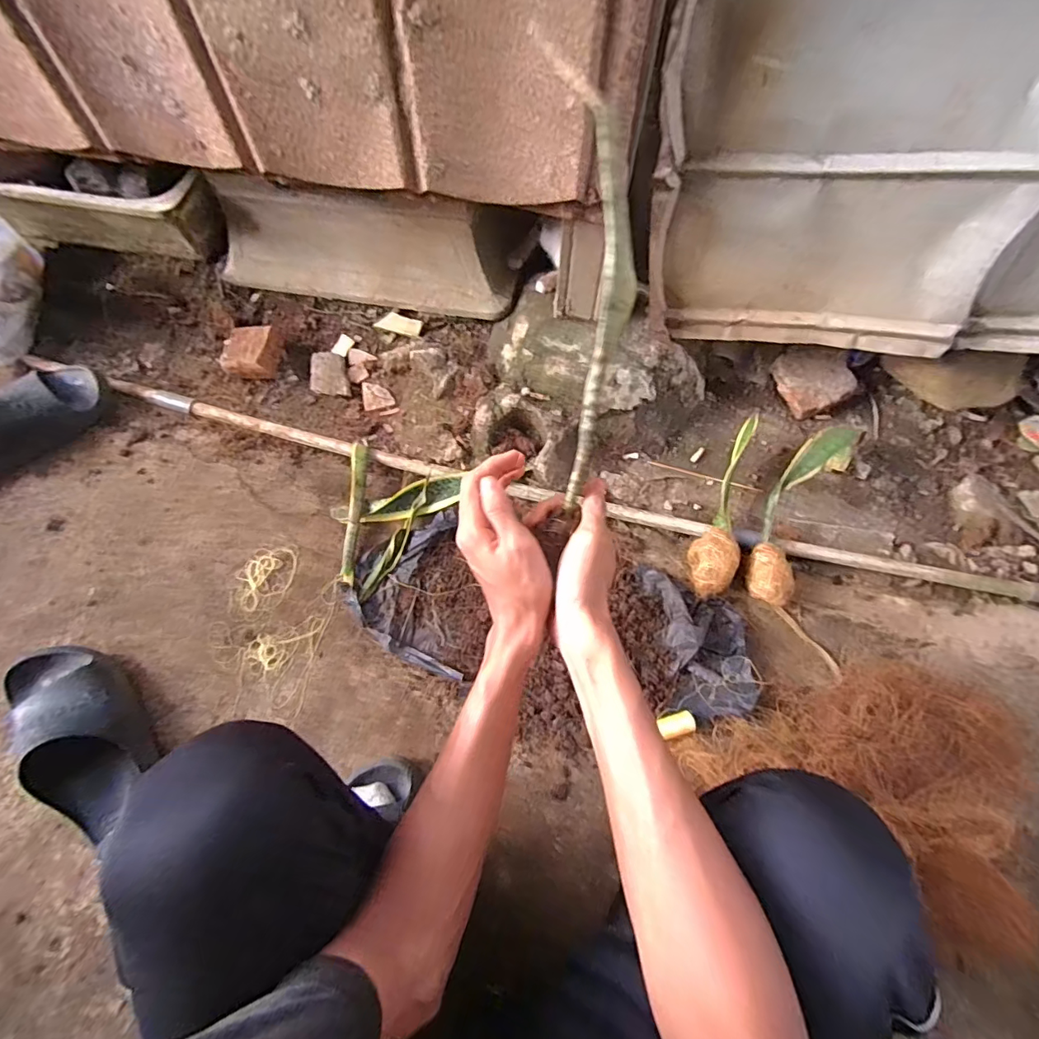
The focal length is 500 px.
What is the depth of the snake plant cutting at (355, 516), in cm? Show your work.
Edges: (361, 442), (347, 588)
True span: about 22.7 cm
Apparent span = sqrt((361 - 347)^2 + (588 - 442)^2) = 147 px
Depth = focal length * true span / apparent span = 500 * 22.7 / 147 = 77.2 cm
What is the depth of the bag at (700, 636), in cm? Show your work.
Edges: (669, 576), (700, 724)
True span: about 21.5 cm
Apparent span = sqrt((700 - 669)^2 + (724 - 576)^2) = 151 px
Depth = focal length * true span / apparent span = 500 * 21.5 / 151 = 71.2 cm
